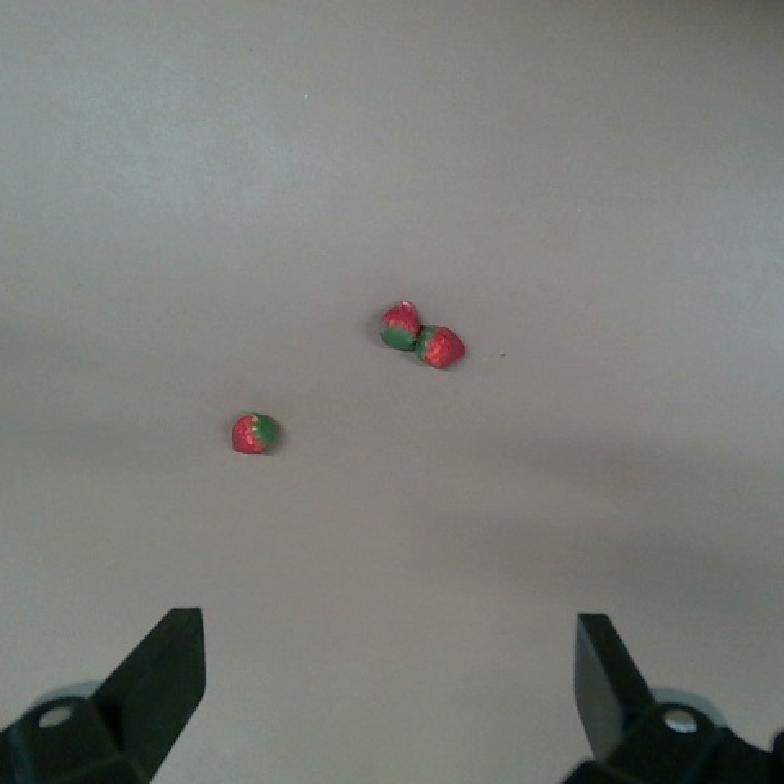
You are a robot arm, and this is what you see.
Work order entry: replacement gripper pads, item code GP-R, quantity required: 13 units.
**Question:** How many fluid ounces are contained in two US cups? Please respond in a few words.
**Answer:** 16 US fluid ounces

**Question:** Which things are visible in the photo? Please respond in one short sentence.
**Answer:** The photo shows red strawberries with green tops on a plain greyish surface, along with two black gripper fingers.

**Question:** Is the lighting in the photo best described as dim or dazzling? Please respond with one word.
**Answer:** Dim

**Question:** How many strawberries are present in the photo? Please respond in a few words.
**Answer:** Three strawberries

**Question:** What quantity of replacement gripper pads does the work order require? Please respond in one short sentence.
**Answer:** The work order requires 13 units.

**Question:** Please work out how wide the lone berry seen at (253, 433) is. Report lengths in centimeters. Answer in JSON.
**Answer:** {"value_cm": 3.6}

